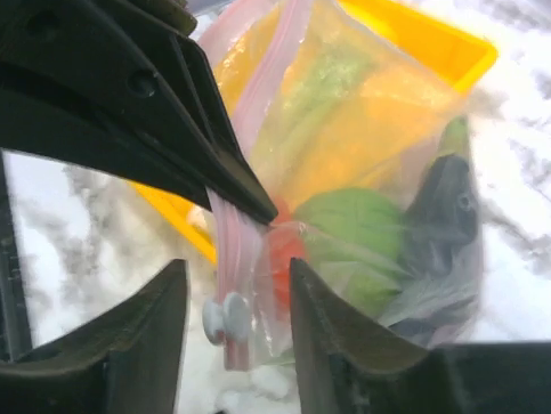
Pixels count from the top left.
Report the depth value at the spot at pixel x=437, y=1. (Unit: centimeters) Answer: 62.0 cm.
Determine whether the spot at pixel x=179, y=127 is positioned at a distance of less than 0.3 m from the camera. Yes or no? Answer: yes
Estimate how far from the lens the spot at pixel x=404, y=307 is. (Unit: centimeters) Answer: Its depth is about 22.3 cm.
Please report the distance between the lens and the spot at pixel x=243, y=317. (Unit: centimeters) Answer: About 15.4 cm.
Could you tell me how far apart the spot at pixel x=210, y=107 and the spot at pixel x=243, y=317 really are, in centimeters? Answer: Estimated: 8.7 cm.
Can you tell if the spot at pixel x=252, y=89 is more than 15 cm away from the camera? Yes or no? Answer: yes
